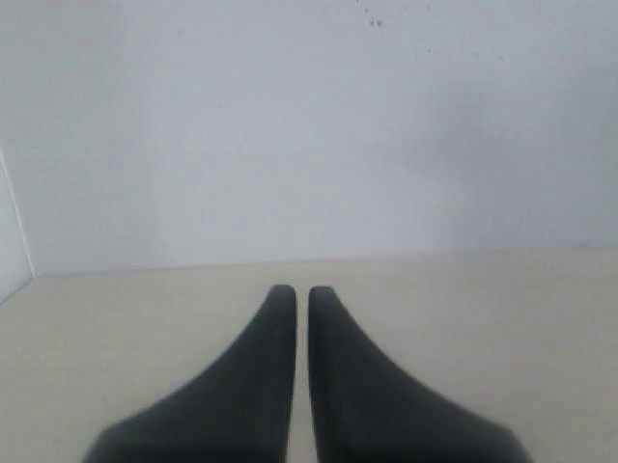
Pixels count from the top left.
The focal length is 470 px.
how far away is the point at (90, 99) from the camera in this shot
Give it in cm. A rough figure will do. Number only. 58
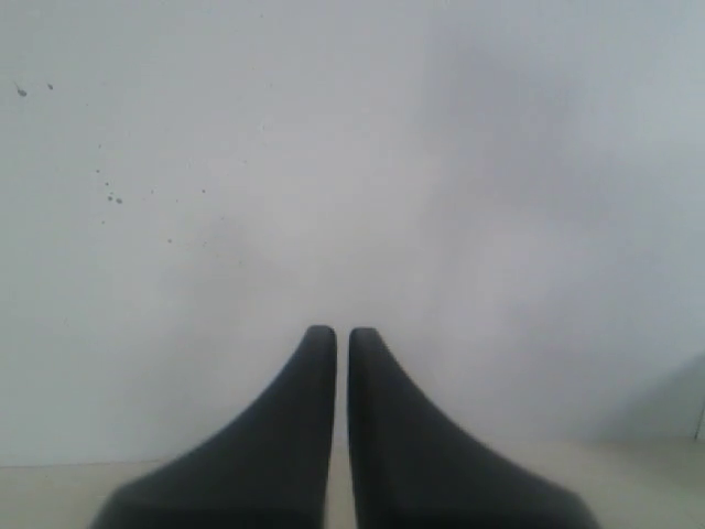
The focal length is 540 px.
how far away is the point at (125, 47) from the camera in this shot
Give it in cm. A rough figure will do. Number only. 54
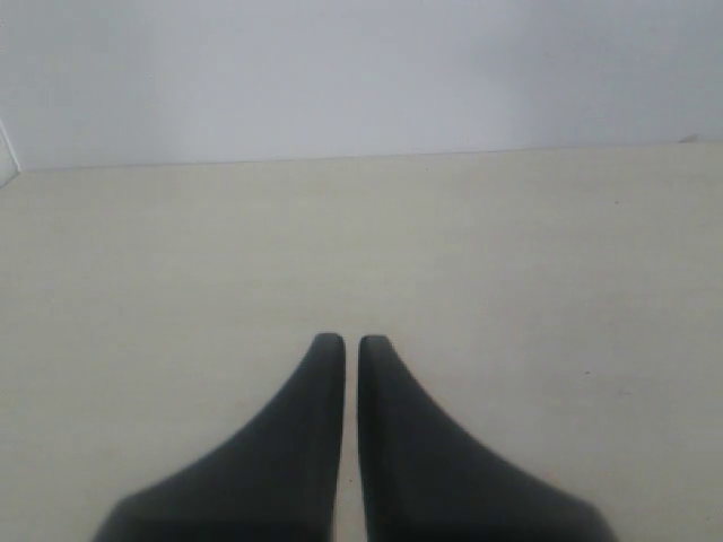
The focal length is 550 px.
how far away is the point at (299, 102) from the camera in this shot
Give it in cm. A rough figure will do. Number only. 61
